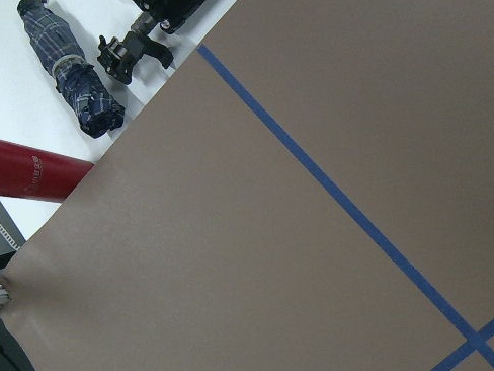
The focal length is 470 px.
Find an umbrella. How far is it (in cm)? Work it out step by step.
Pixel: (100, 114)
Endpoints: (52, 76), (83, 55)
Span in pixels = sqrt((83 - 52)**2 + (76 - 55)**2) = 37 px
Physical span ~ 5.0 cm
Distance from the camera = focal length * physical span / span in pixels = 470 * 5.0 / 37 = 63.5 cm
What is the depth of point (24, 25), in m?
0.667
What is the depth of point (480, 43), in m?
0.412
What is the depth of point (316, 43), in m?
0.461
